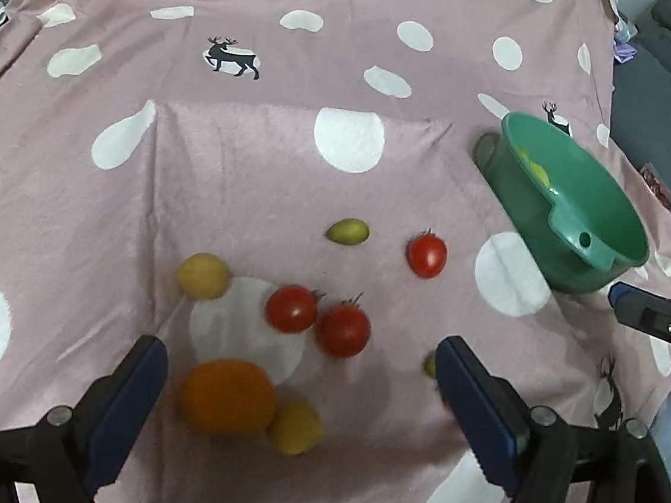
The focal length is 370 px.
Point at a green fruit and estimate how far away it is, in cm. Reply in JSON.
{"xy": [348, 231], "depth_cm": 25.1}
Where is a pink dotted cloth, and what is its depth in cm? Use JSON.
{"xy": [245, 162], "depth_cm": 27.3}
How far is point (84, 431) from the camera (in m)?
0.06
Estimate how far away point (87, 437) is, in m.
0.06
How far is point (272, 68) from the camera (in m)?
0.39
